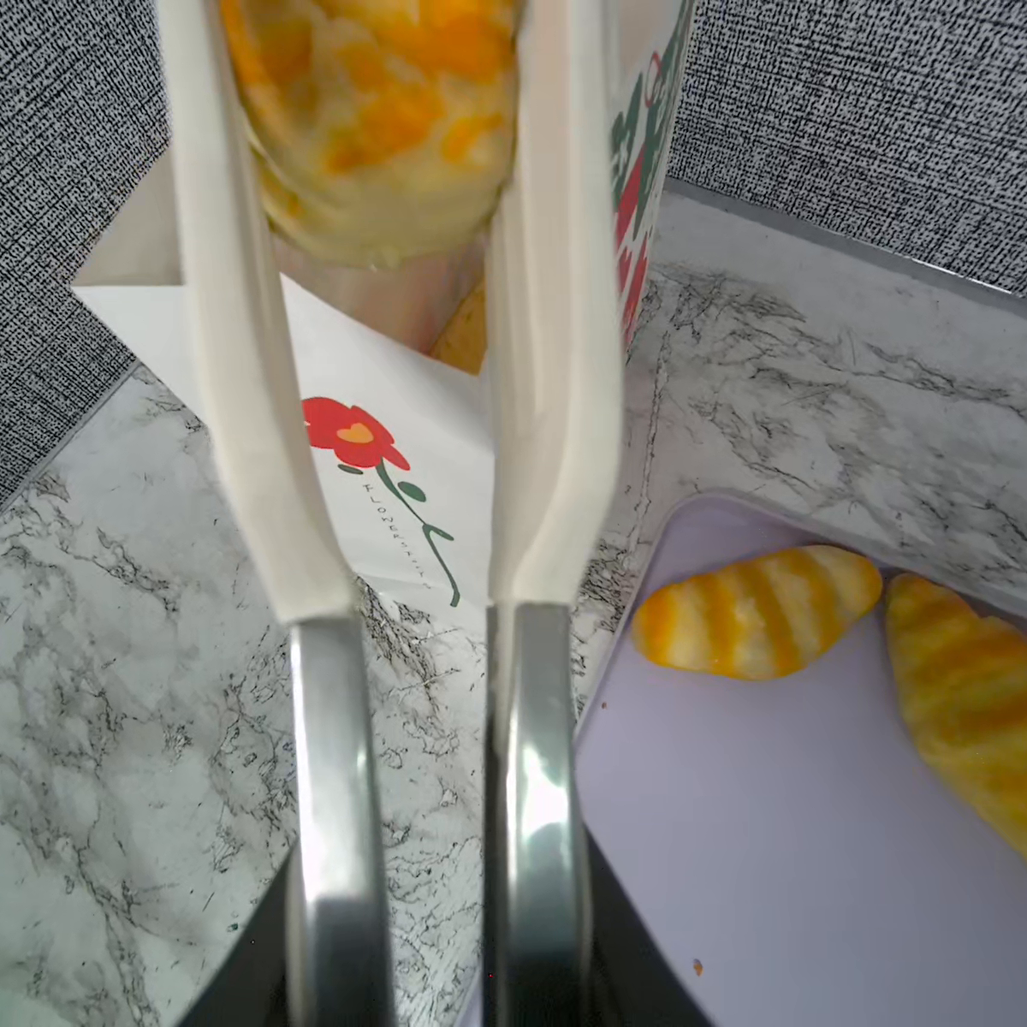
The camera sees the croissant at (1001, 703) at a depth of 256 millimetres.
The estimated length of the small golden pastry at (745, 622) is 128 millimetres.
